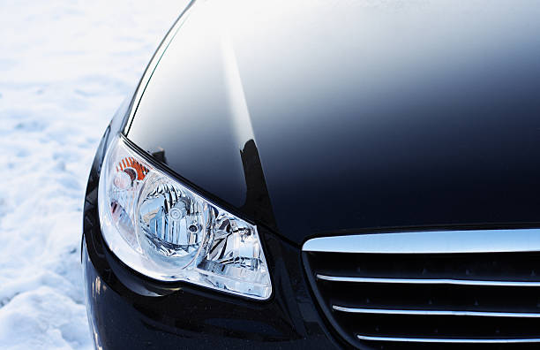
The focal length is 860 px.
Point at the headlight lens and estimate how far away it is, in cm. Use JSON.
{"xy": [176, 229], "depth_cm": 191.5}
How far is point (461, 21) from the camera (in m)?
2.265
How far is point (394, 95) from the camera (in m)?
2.037
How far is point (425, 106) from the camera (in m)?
1.996
